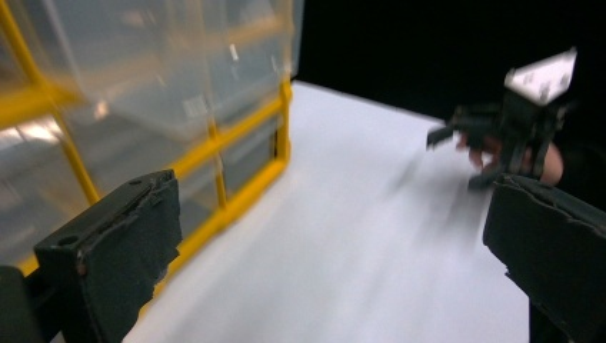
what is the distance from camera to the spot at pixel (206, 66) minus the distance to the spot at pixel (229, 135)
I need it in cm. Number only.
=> -5.7
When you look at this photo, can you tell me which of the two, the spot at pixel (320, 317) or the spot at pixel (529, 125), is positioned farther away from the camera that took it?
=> spot at pixel (529, 125)
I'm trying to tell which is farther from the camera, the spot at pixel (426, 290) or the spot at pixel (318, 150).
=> spot at pixel (318, 150)
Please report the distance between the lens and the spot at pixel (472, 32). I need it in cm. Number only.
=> 103.1
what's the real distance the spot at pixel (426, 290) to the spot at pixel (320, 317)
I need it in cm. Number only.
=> 12.0
